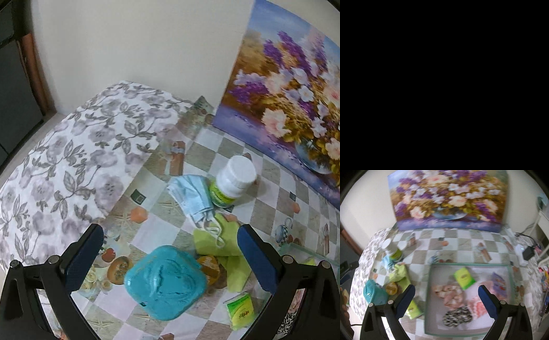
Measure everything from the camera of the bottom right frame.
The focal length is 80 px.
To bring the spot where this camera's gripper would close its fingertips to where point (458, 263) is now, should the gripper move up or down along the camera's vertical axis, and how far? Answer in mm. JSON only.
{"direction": "up", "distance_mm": 31}

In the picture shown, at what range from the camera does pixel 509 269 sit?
10.18 inches

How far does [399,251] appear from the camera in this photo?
29.1 centimetres

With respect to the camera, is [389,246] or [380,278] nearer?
[389,246]

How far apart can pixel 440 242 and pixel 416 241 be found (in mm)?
121

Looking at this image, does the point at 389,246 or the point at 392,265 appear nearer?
the point at 389,246

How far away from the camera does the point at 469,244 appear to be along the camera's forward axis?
0.324 meters

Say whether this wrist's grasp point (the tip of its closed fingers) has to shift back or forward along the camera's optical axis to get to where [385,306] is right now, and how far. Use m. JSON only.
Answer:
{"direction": "back", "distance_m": 0.076}

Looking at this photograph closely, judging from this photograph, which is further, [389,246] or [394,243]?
[394,243]

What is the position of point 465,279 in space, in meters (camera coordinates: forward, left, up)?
(0.233, -0.059, -0.053)

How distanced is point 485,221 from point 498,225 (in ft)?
0.270

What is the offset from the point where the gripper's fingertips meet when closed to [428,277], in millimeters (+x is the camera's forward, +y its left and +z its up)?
(113, 55, -10)

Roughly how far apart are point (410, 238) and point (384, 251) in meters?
0.174

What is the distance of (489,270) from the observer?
0.860 feet

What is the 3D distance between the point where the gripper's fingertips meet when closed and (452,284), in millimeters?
129

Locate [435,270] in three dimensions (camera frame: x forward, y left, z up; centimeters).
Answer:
(27.8, 3.8, -3.1)

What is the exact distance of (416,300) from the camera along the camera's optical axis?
0.774 feet

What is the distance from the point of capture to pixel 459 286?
24.3cm

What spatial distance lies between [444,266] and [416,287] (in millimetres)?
124

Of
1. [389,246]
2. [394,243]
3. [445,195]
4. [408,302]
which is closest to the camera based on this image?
[408,302]

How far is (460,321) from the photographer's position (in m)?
0.170

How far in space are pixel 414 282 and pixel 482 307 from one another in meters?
0.238

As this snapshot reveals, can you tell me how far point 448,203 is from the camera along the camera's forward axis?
292 millimetres

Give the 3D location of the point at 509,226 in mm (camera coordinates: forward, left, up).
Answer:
(366, -421, 238)

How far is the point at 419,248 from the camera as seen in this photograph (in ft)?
1.107

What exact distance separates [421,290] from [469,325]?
0.649 feet

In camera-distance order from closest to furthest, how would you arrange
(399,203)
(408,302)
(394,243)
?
1. (408,302)
2. (399,203)
3. (394,243)
